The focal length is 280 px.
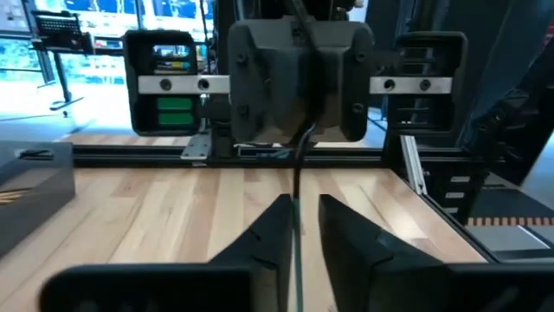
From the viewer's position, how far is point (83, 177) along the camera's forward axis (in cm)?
50.1

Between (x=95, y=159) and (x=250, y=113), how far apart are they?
53.0 centimetres

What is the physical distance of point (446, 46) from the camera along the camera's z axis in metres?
0.158

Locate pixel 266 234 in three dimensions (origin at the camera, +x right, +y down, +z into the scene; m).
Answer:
(-0.004, 0.019, 0.072)

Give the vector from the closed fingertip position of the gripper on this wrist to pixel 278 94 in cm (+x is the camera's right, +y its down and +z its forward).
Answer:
(-1.1, -4.6, 0.8)

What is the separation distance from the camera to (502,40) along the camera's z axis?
2.417m

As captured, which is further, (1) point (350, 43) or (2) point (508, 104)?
(2) point (508, 104)

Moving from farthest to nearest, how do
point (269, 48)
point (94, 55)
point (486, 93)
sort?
point (94, 55)
point (486, 93)
point (269, 48)

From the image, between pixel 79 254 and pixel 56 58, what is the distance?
13.245ft

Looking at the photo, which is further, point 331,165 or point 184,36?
point 331,165

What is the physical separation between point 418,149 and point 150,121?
2.145ft

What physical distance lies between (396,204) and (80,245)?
18.53 inches

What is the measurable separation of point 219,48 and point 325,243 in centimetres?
41.8

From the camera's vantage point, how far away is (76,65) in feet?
11.031

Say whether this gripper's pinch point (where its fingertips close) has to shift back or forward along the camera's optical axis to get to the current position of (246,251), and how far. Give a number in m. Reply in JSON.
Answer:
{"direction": "back", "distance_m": 0.046}

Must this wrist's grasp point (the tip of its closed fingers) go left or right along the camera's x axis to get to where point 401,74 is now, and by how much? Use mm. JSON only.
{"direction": "right", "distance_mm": 58}

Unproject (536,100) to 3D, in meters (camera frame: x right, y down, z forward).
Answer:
(0.509, -0.114, 0.551)

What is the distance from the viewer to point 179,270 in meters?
0.035

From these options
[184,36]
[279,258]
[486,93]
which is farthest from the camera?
[486,93]

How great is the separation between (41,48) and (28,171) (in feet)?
12.443

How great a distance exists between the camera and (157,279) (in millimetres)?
35

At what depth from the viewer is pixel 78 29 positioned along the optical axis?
124.40 inches

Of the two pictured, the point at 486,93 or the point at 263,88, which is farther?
the point at 486,93

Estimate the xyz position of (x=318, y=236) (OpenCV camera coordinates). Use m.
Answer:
(0.054, 0.109, 0.394)

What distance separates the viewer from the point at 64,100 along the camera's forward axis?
3399mm

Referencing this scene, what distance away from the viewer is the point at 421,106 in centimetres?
16.9

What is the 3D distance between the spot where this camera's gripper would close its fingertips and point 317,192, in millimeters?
400
